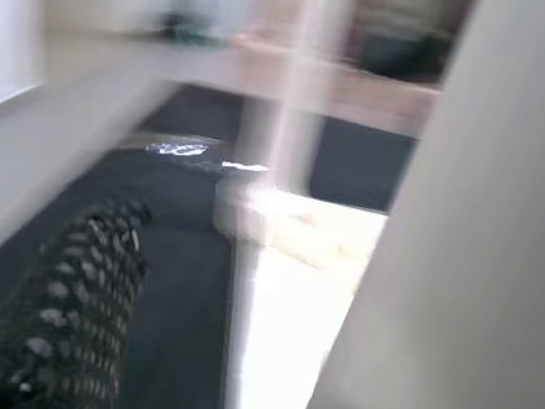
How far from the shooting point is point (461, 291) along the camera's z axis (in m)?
0.048

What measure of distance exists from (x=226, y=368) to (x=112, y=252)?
0.240 metres

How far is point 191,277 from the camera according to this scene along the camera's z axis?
358mm

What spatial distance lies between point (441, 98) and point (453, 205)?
0.012 m

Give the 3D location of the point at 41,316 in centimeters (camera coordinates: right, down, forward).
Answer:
(-3.2, 1.6, 6.7)

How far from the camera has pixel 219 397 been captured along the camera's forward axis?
11.01 inches

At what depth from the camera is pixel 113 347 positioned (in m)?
0.077

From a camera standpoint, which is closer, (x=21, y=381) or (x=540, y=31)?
(x=540, y=31)

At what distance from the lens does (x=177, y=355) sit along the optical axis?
297 mm

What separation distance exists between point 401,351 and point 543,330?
1.4cm

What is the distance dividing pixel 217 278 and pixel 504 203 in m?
0.328

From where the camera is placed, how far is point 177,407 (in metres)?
0.268

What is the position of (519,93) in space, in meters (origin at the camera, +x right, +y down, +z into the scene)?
(0.021, -0.010, 0.044)

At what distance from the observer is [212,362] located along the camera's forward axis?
29.9 cm

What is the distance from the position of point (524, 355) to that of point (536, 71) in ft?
0.081

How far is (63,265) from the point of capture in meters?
0.068

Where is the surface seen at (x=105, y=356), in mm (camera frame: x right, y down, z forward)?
(-25, 23, 74)

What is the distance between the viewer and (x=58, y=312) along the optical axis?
0.224 ft
